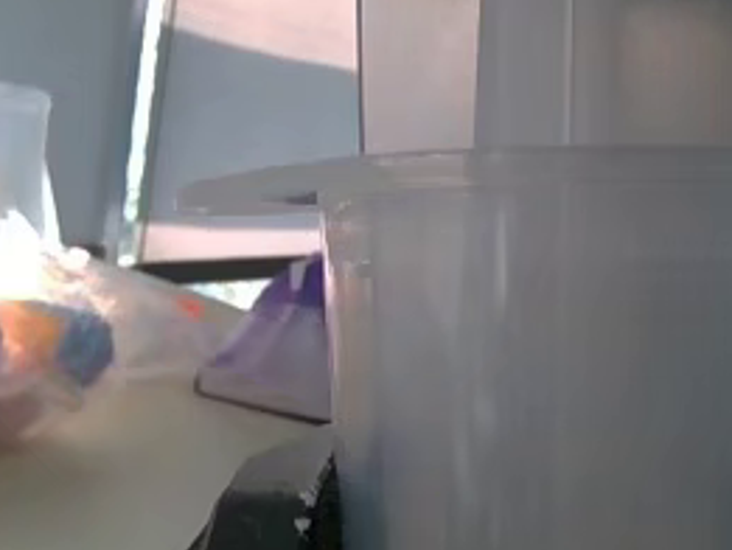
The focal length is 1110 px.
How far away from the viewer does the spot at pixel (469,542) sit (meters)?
0.077m
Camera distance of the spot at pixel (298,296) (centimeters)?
62.9cm
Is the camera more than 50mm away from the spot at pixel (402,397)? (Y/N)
Y
